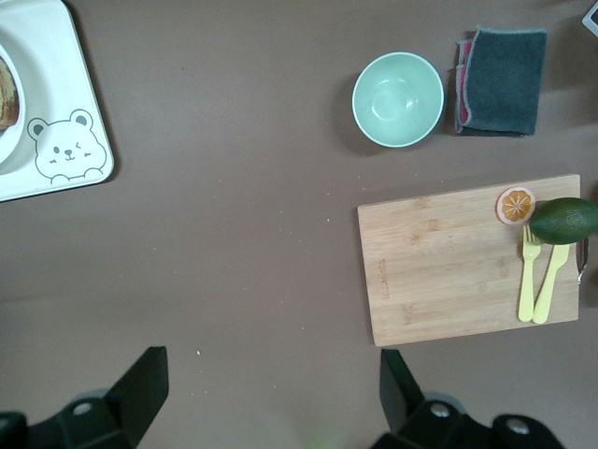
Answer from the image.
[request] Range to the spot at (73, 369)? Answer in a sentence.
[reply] In camera coordinates, the spot at (73, 369) has a depth of 63.8 centimetres.
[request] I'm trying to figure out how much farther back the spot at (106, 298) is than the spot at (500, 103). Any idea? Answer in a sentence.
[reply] The spot at (106, 298) is farther from the camera than the spot at (500, 103) by 11.1 centimetres.
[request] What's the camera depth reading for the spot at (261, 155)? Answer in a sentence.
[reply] The picture puts the spot at (261, 155) at a depth of 54.7 centimetres.
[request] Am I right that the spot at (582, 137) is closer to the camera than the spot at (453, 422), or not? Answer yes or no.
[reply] no
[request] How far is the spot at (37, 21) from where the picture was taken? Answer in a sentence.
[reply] The spot at (37, 21) appears at a camera distance of 51.2 centimetres.
